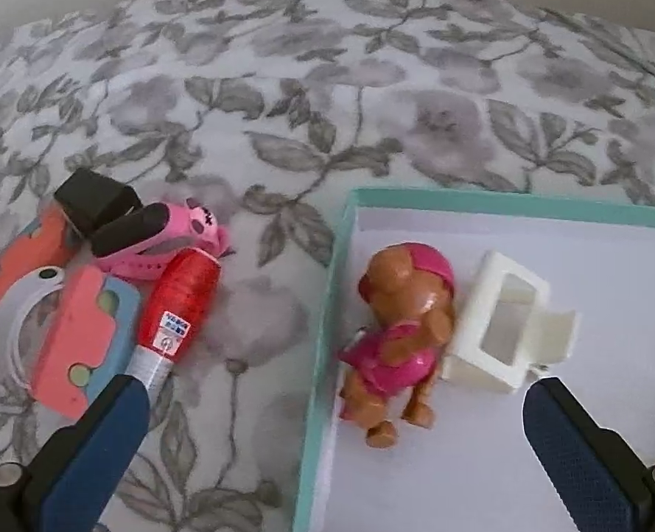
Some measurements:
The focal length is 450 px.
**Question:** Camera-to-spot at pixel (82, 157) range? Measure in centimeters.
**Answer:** 28.1 cm

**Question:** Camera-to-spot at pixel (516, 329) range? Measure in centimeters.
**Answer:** 16.6 cm

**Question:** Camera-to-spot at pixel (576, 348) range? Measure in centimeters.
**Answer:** 18.1 cm

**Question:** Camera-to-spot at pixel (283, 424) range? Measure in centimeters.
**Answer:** 18.3 cm

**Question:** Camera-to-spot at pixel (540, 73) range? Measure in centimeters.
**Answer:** 28.4 cm

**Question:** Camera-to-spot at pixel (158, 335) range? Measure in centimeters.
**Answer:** 18.8 cm

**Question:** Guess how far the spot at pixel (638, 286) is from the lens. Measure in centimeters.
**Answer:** 19.1 cm

